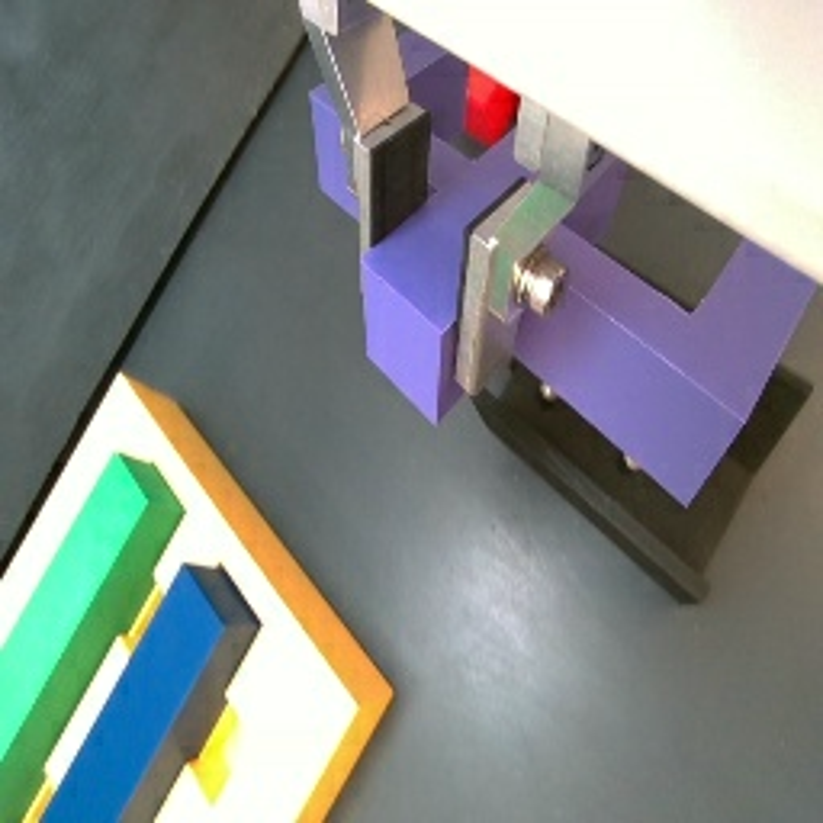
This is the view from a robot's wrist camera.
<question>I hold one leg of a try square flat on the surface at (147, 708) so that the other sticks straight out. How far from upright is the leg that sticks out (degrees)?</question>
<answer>around 0°</answer>
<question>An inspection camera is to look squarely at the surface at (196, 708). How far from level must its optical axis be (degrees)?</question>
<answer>around 1°</answer>
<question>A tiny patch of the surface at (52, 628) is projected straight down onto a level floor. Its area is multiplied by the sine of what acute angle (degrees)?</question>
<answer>around 89°</answer>
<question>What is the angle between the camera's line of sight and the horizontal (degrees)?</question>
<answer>around 65°</answer>
